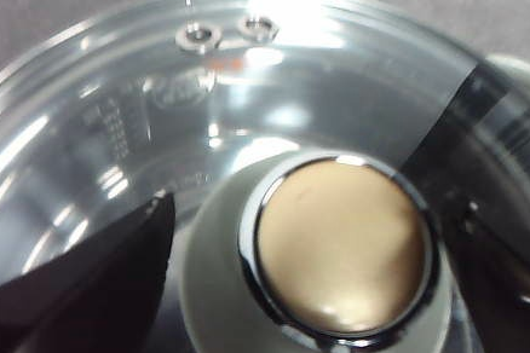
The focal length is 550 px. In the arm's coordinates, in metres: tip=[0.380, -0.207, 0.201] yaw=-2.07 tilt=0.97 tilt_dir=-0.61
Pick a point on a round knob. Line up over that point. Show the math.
Round knob: pixel (338, 260)
Spot straight below the gripper: (310, 208)
Gap right in the image: about 0.005 m
Gap up in the image: about -0.015 m
Image right, in the arm's axes = (cos(yaw), sin(yaw)) = (cos(-2.07), sin(-2.07)) = (-0.479, -0.878)
Image up, in the arm's axes = (-sin(yaw), cos(yaw)) = (0.878, -0.479)
Move = gap right * image right + gap up * image up = 0.005 * (-0.479, -0.878) + (-0.015) * (0.878, -0.479) = (-0.016, 0.003) m
New position = tip + move = (0.380, -0.207) + (-0.016, 0.003) = (0.364, -0.204) m
Distance to move = sqrt((-0.016)^2 + 0.003^2) = 0.016 m
Lined up already (within 0.02 m)? 0.016 < 0.02, so yes
